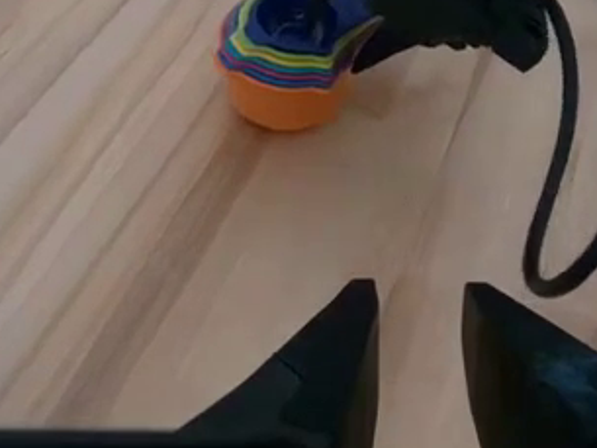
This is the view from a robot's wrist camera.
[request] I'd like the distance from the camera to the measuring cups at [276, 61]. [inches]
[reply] 14.7in
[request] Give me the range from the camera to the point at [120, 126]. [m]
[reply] 0.421m
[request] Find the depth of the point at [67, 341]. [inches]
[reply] 14.0in
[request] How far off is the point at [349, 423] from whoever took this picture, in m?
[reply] 0.064m
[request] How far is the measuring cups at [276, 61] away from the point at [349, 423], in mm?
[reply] 332mm
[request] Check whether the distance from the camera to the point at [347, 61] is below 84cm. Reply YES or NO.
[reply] YES
